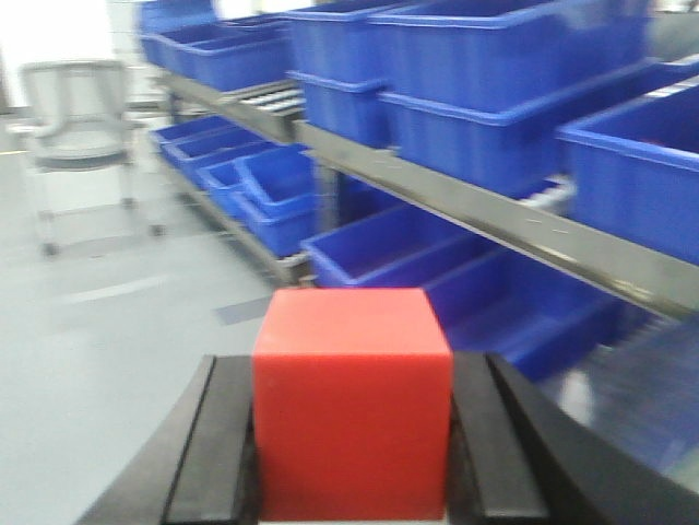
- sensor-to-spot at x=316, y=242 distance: 1.77 m
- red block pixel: x=352, y=405
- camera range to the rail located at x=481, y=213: 1.08 m
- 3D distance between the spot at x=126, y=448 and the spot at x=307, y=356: 1.55 m
